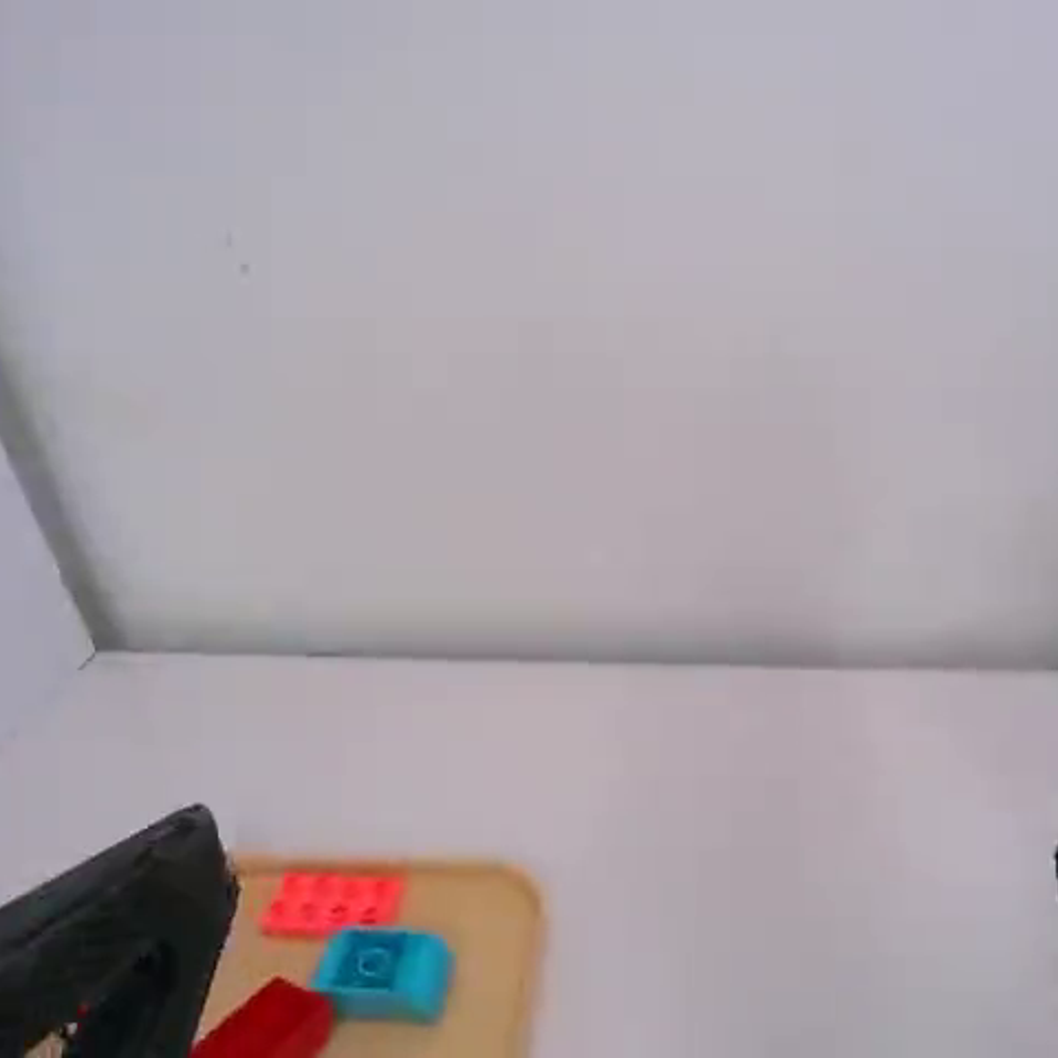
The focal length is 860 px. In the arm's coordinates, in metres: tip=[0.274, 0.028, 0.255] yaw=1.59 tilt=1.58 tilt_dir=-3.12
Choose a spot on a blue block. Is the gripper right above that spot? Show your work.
Blue block: pixel (375, 970)
Where the gripper would land: below the picture
Offset right in the picture ~ -0.137 m
Offset up in the picture ~ 0.192 m
Picture right, in the arm's axes = (cos(yaw), sin(yaw)) = (cos(1.59), sin(1.59)) = (-0.019, 1.000)
Picture up, in the arm's axes = (-sin(yaw), cos(yaw)) = (-1.000, -0.019)
Move = offset right * picture right + offset up * picture up = -0.137 * (-0.019, 1.000) + 0.192 * (-1.000, -0.019) = (-0.189, -0.141) m
Target = tip + move = (0.274, 0.028) + (-0.189, -0.141) = (0.085, -0.113) m
Distance to move = sqrt((-0.189)**2 + (-0.141)**2) = 0.236 m
Lined up (within 0.02 m)? 0.236 >= 0.02, so no
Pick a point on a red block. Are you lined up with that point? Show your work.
Red block: pixel (311, 904)
Where the gripper would land: below the picture
Offset right in the picture ~ -0.183 m
Offset up in the picture ~ 0.235 m
Picture right, in the arm's axes = (cos(yaw), sin(yaw)) = (cos(1.59), sin(1.59)) = (-0.019, 1.000)
Picture up, in the arm's axes = (-sin(yaw), cos(yaw)) = (-1.000, -0.019)
Move = offset right * picture right + offset up * picture up = -0.183 * (-0.019, 1.000) + 0.235 * (-1.000, -0.019) = (-0.232, -0.187) m
Target = tip + move = (0.274, 0.028) + (-0.232, -0.187) = (0.042, -0.159) m
Distance to move = sqrt((-0.232)**2 + (-0.187)**2) = 0.298 m
Lined up (within 0.02 m)? 0.298 >= 0.02, so no
